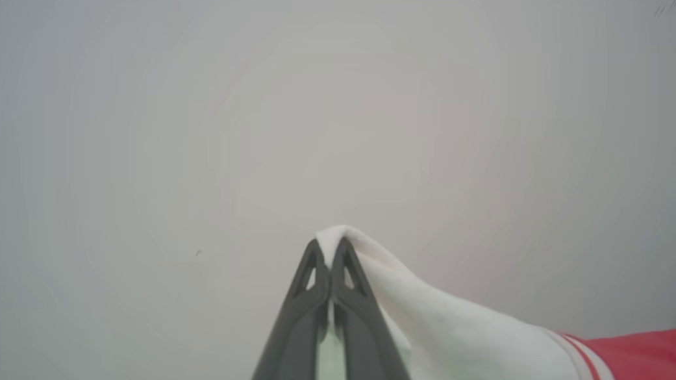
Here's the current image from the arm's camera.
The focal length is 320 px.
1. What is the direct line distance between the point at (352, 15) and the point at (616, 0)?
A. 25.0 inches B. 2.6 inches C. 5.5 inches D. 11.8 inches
D
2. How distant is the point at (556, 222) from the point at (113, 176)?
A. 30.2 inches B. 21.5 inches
B
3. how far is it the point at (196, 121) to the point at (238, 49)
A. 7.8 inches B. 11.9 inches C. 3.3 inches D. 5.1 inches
C
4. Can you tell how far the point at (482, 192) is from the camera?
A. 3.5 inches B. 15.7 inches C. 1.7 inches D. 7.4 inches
B
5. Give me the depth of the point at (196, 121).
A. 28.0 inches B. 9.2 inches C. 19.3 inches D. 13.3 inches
D
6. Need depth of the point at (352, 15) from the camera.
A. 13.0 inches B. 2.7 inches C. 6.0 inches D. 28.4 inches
A
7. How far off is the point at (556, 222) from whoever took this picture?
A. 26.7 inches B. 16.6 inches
B
